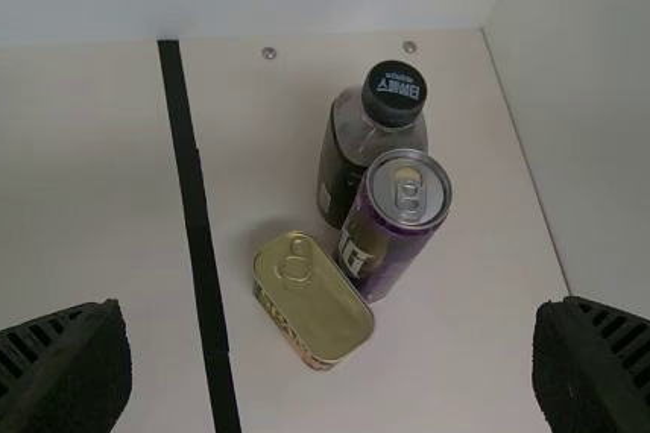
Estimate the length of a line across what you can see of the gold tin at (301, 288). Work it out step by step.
Physical size ≈ 10.1 cm
Edge pixels: (267, 243), (350, 352)
Apparent size = √((350 − 267)² + (352 − 243)²) = 137 px
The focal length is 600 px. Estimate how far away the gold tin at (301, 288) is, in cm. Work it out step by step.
Distance from the camera = focal length × physical size ÷ apparent size = 600 × 10.1 ÷ 137 = 44.2 cm
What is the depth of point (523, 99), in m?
0.573
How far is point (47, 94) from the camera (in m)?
0.496
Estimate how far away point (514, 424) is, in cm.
48.7
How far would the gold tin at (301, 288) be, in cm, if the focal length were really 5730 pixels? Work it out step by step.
Distance from the camera = focal length × physical size ÷ apparent size = 5730 × 10.1 ÷ 137 = 422.4 cm
